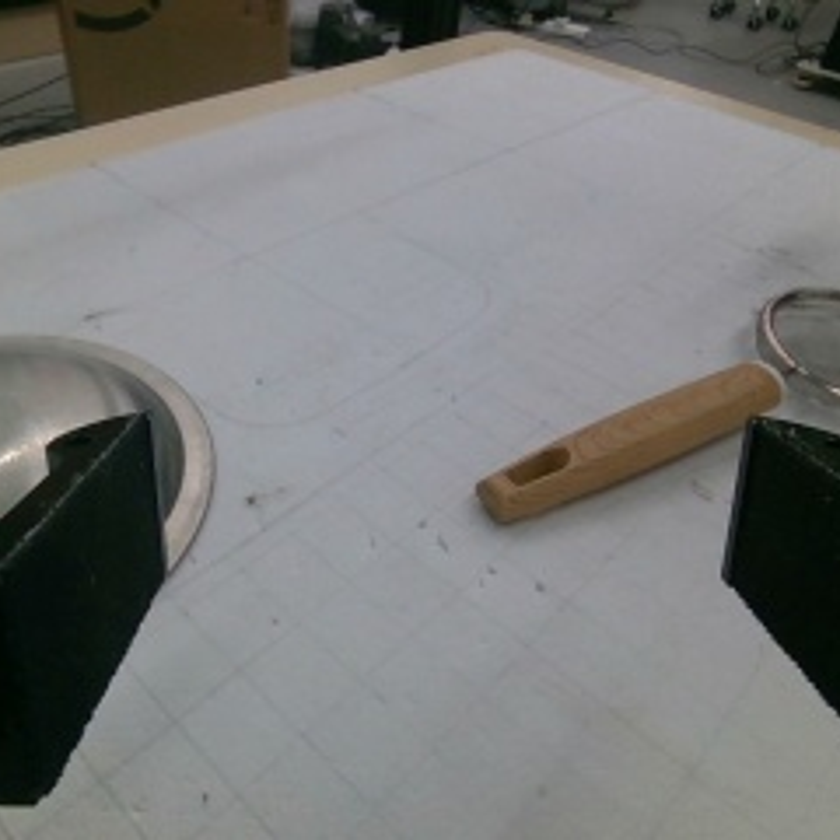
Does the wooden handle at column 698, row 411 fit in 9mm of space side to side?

no

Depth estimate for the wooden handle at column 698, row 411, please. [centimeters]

Roughly 25.3cm.

